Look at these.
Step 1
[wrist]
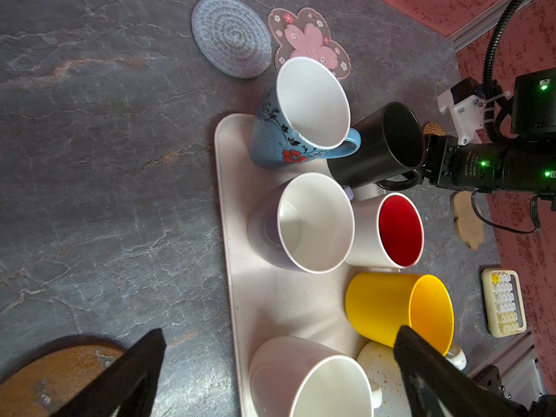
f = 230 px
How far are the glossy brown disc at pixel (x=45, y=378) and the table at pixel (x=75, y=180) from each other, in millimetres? 145 mm
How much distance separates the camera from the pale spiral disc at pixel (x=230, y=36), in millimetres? 295 mm
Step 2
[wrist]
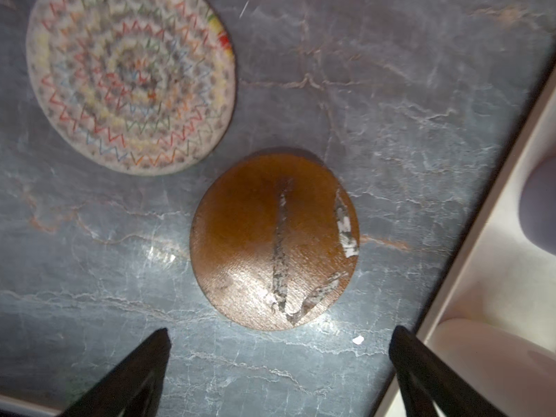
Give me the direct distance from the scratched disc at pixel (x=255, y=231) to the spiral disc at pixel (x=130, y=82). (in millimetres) 106 mm
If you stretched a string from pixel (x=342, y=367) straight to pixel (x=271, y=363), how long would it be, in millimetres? 57 mm
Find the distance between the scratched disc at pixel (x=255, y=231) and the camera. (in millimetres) 148 mm
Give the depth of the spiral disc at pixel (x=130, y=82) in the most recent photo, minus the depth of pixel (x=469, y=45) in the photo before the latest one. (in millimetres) -519 mm
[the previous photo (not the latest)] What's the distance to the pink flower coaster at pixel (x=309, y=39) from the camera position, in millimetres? 367 mm
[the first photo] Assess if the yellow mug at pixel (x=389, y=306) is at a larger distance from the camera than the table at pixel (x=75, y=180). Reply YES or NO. YES
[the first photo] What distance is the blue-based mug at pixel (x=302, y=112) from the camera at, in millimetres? 262 mm
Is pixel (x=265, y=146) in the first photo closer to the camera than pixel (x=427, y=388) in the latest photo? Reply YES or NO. NO
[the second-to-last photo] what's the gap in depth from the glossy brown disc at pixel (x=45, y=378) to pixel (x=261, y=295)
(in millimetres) 91 mm
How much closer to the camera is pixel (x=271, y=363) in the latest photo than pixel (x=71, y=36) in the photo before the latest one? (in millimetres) 46 mm
